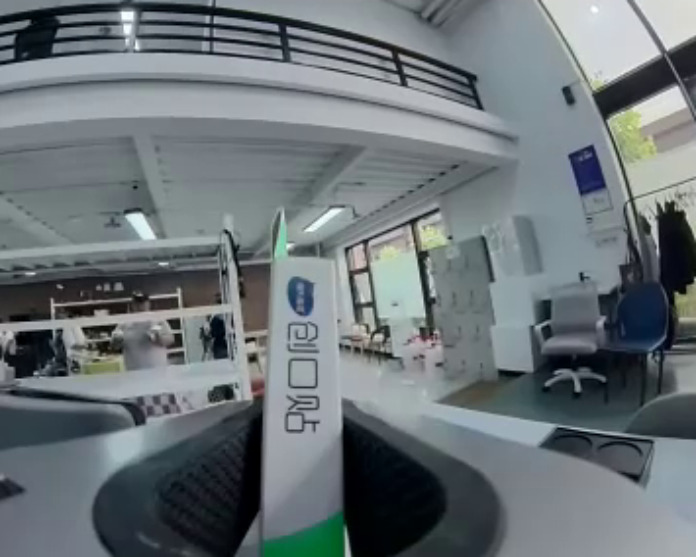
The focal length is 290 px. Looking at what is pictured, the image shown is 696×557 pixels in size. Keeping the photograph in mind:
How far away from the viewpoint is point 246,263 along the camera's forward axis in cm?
492.4

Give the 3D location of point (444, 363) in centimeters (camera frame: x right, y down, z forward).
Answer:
(139.4, 122.9, 420.4)

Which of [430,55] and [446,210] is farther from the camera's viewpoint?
[446,210]

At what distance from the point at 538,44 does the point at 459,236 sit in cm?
271.1

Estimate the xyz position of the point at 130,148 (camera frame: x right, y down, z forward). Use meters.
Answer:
(-1.870, -1.129, 1.997)

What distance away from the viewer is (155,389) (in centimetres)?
145.3

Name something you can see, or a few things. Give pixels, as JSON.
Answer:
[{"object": "box", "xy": [300, 379]}]

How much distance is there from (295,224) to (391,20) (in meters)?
3.300

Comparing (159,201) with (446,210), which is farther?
(446,210)

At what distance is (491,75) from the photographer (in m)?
3.295

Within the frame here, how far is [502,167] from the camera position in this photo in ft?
11.409

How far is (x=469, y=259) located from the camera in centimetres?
364.5

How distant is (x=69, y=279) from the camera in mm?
4211

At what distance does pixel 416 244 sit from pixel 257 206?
285.6cm

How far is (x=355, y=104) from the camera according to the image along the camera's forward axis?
2189 millimetres

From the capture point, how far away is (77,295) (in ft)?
14.001

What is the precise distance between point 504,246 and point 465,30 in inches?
124.20

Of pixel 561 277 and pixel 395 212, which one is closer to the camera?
pixel 561 277
